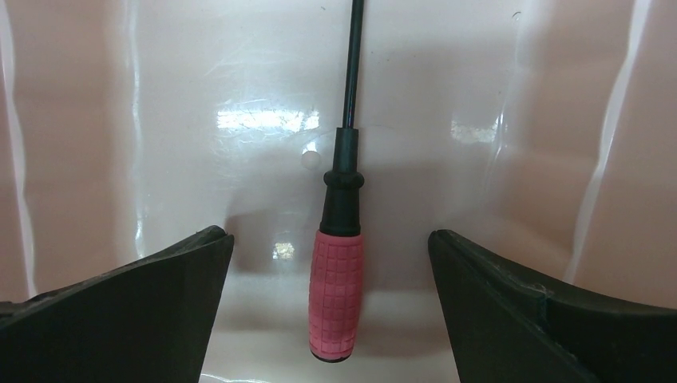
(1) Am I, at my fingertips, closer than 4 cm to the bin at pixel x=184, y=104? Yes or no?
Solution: No.
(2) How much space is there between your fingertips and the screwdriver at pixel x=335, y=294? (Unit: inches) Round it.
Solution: About 1 in.
